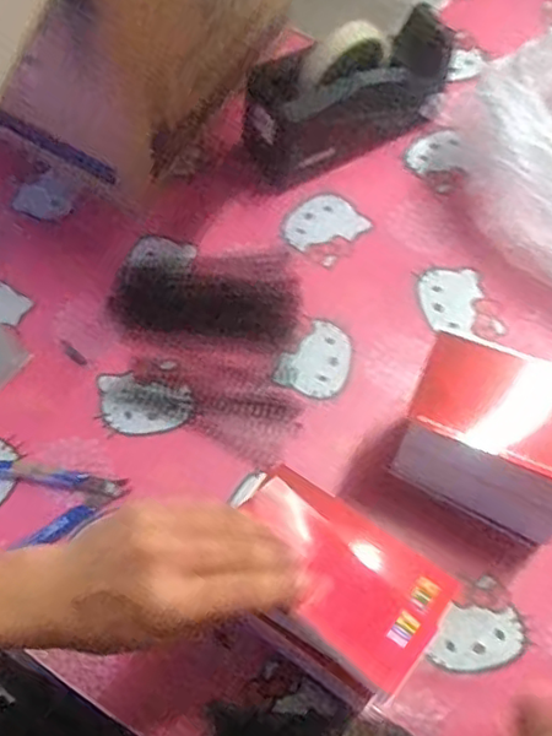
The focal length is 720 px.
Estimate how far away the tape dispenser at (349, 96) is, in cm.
68.7
